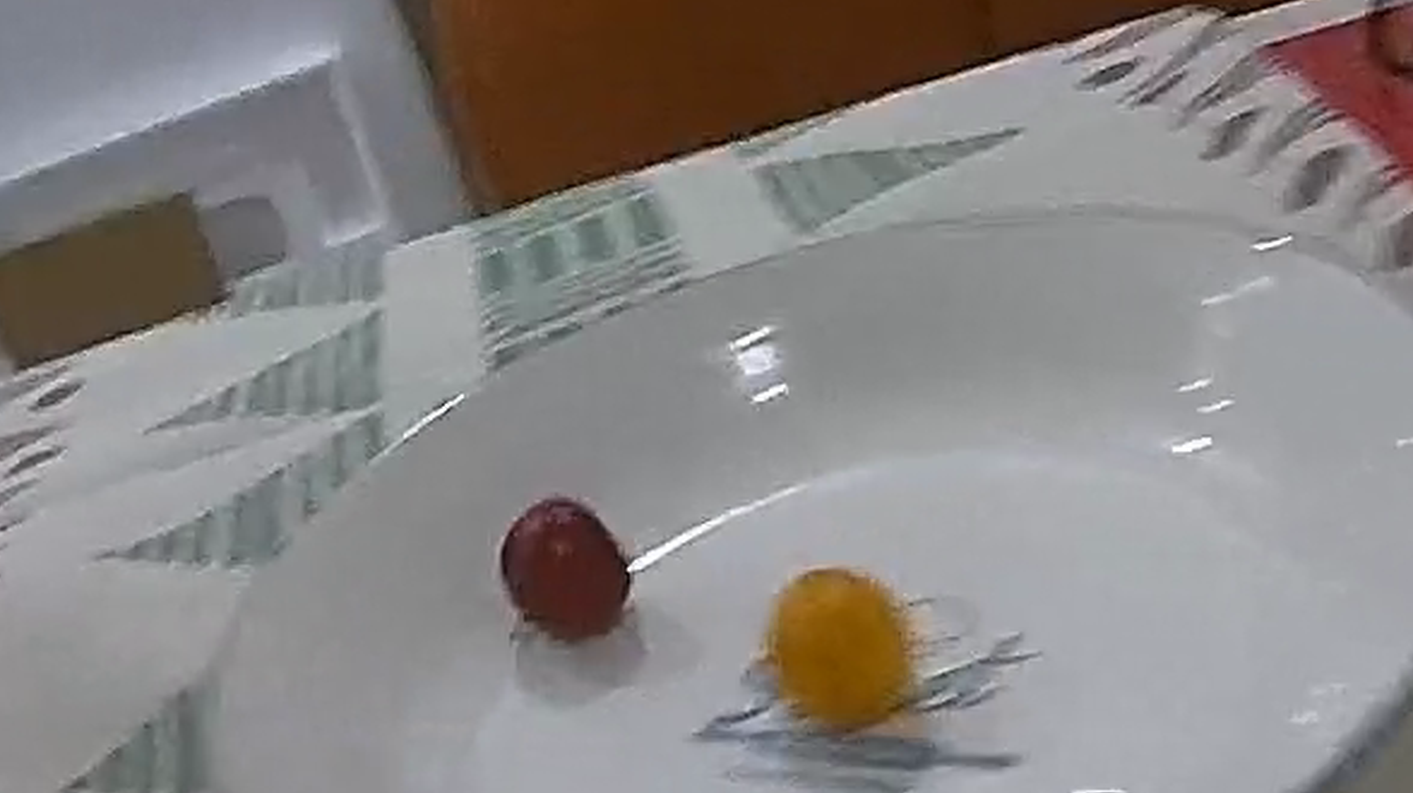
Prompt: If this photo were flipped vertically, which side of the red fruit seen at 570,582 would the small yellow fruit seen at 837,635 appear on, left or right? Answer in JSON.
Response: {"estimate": "right"}

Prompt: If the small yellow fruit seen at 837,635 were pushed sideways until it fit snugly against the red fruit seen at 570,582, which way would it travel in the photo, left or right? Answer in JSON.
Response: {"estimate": "left"}

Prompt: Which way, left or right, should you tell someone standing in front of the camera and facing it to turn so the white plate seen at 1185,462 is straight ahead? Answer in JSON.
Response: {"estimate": "left"}

